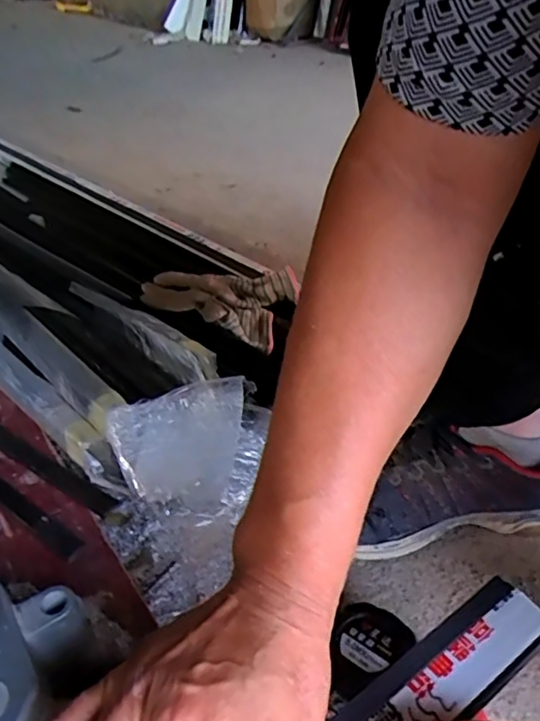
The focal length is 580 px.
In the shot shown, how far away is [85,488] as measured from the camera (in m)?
0.498

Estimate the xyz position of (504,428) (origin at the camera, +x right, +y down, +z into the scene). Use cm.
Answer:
(19.5, 5.7, 48.1)

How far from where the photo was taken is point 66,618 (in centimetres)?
36.1

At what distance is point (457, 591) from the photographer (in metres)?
0.479

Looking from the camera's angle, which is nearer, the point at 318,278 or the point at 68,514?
the point at 318,278

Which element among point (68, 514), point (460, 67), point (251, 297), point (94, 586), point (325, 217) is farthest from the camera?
point (251, 297)

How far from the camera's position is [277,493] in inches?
11.60

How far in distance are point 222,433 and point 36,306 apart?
29.0cm

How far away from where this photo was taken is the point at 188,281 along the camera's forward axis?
0.764 m

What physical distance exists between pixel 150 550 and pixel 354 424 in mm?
302

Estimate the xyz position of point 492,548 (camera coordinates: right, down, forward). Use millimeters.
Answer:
(198, 167, 517)

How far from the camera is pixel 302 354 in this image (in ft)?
0.998

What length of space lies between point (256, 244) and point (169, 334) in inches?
19.76

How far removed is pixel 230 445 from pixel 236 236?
2.072 feet

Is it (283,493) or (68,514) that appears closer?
(283,493)

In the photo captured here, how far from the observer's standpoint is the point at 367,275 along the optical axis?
290 millimetres

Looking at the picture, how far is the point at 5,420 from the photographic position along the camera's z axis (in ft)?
1.945

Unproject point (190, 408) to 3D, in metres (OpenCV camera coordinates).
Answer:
(-0.072, 0.043, 0.518)

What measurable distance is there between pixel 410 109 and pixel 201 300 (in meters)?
0.490

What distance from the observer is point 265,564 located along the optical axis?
0.285 m

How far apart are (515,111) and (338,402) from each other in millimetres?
154

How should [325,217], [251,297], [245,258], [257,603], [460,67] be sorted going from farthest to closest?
[245,258] > [251,297] > [325,217] > [257,603] > [460,67]

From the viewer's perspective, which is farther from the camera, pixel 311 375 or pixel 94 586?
pixel 94 586
